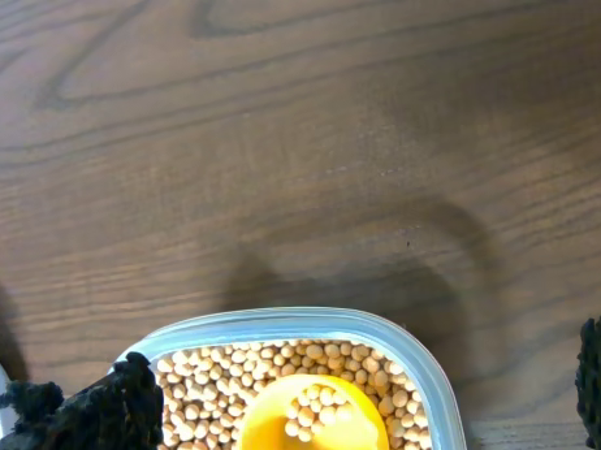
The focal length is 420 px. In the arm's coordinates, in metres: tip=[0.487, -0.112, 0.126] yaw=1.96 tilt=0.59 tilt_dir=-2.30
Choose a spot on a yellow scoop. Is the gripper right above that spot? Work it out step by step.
Yellow scoop: at (349, 446)
Spot straight below the gripper: (401, 341)
Error right in the image ≈ -0.028 m
Error up in the image ≈ -0.051 m
Image right, in the arm's axes = (cos(yaw), sin(yaw)) = (cos(1.96), sin(1.96)) = (-0.379, 0.925)
Image up, in the arm's axes = (-sin(yaw), cos(yaw)) = (-0.925, -0.379)
Move = error right * image right + error up * image up = -0.028 * (-0.379, 0.925) + (-0.051) * (-0.925, -0.379) = (0.058, -0.007) m
Goal = tip + move = (0.487, -0.112) + (0.058, -0.007) = (0.545, -0.119) m
Length of the move = sqrt(0.058^2 + (-0.007)^2) = 0.058 m
Lined up (within 0.02 m)? 0.058 >= 0.02, so no
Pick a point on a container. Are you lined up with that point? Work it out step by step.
Container: at (280, 323)
Spot straight below the gripper: (401, 341)
Error right in the image ≈ -0.050 m
Error up in the image ≈ 0.004 m
Image right, in the arm's axes = (cos(yaw), sin(yaw)) = (cos(1.96), sin(1.96)) = (-0.379, 0.925)
Image up, in the arm's axes = (-sin(yaw), cos(yaw)) = (-0.925, -0.379)
Move = error right * image right + error up * image up = -0.050 * (-0.379, 0.925) + 0.004 * (-0.925, -0.379) = (0.015, -0.048) m
Goal = tip + move = (0.487, -0.112) + (0.015, -0.048) = (0.502, -0.160) m
Length of the move = sqrt(0.015^2 + (-0.048)^2) = 0.050 m
Lined up (within 0.02 m)? 0.050 >= 0.02, so no
